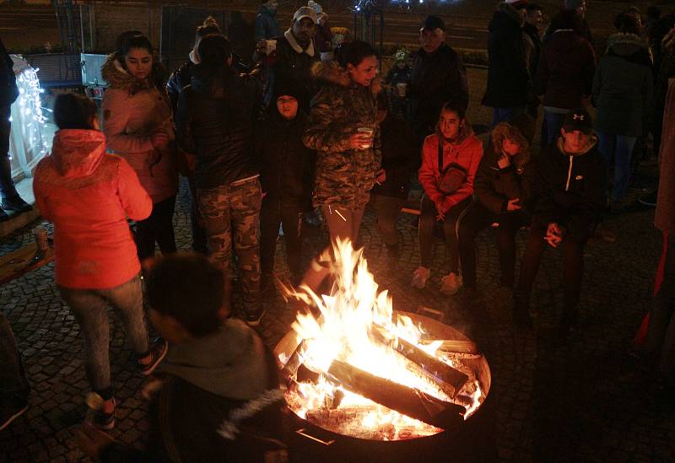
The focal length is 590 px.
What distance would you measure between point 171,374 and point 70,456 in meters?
1.90

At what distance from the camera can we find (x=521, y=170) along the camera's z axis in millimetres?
5293

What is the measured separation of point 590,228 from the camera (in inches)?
201

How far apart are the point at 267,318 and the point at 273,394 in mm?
2766

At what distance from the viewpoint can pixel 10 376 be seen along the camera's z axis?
377 cm

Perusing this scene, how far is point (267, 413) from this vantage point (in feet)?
7.84

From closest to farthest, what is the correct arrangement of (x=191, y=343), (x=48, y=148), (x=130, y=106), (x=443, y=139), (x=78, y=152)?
(x=191, y=343) < (x=78, y=152) < (x=130, y=106) < (x=443, y=139) < (x=48, y=148)

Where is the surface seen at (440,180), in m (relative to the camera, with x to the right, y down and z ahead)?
(0.98, -0.49, 5.68)

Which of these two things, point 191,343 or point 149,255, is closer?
point 191,343

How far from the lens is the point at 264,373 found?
2383 mm

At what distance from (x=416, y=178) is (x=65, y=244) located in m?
6.12

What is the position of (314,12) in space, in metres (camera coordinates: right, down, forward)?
(-0.31, -2.93, 7.93)

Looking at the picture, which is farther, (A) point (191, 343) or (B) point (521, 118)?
(B) point (521, 118)

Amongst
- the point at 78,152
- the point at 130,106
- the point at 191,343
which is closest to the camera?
the point at 191,343

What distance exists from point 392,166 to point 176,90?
7.45ft

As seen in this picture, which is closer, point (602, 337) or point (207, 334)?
point (207, 334)

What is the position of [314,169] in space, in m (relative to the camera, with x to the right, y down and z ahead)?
(-0.20, -0.54, 5.13)

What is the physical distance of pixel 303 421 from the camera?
2984 mm

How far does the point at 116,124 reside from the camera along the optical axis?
14.9 ft

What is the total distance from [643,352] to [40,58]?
39.8 feet

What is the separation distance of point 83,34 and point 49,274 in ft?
31.6

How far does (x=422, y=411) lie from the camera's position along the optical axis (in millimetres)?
3053

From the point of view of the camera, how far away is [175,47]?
1178 centimetres
